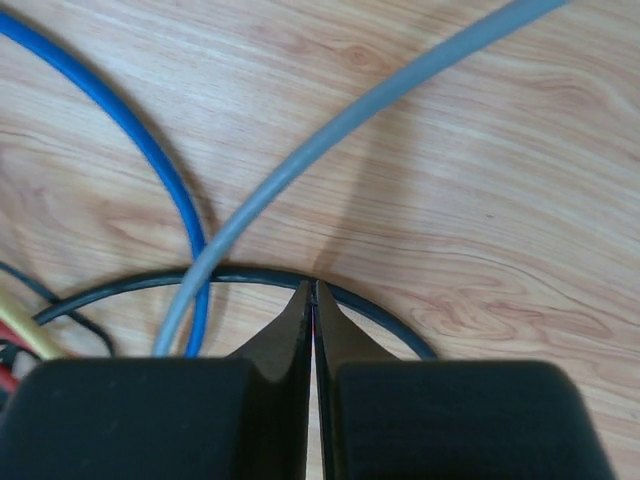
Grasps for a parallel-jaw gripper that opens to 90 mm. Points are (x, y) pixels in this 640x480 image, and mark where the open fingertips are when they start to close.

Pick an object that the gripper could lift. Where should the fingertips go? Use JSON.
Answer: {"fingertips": [[180, 211], [265, 260]]}

